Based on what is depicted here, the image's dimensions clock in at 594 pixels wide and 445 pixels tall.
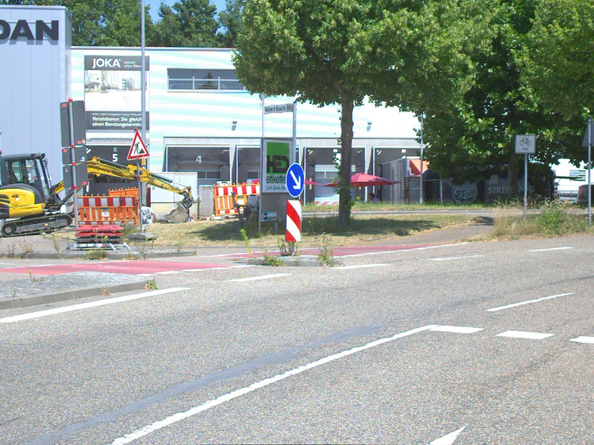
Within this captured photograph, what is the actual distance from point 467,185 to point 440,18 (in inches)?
735

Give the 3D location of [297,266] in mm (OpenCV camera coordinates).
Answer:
(7, 745, 21666)

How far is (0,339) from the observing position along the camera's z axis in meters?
12.1

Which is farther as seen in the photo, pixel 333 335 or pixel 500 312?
pixel 500 312

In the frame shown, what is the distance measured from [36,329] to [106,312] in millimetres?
1600

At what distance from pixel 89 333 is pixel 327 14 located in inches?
740

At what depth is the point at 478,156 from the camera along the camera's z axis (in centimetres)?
4341

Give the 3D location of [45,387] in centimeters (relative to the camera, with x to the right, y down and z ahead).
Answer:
(-188, 122, 946)

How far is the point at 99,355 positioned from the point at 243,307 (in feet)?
13.8

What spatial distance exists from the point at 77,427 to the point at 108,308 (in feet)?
22.7

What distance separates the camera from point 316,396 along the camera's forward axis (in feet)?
30.9

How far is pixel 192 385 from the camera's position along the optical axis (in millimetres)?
9676

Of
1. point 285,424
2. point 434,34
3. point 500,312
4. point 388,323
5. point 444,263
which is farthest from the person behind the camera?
point 434,34

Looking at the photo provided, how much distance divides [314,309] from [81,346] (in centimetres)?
408

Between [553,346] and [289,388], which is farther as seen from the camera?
[553,346]

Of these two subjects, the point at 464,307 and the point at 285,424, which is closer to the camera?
the point at 285,424

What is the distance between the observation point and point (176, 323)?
13.6 m

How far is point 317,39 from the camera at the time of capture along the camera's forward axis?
31.0 metres

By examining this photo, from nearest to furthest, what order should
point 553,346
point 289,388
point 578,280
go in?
point 289,388 → point 553,346 → point 578,280

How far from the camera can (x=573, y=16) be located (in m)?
32.8

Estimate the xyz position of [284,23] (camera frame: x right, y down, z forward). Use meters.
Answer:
(-0.28, -4.64, 29.76)

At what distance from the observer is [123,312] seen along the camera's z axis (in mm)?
14498

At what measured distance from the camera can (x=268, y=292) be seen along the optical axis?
17041 mm
